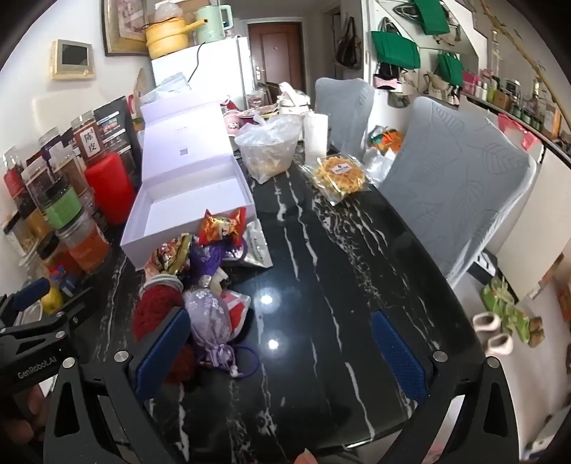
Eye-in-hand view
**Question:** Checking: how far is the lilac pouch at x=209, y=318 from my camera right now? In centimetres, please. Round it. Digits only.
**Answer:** 19

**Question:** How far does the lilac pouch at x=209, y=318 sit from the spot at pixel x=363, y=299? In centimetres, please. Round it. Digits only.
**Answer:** 18

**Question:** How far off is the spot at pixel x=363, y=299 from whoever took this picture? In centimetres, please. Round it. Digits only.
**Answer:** 25

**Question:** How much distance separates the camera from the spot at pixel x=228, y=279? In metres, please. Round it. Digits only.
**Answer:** 0.29

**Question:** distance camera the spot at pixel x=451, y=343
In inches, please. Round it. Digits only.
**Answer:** 7

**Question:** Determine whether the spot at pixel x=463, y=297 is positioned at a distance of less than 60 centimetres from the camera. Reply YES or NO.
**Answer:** NO.

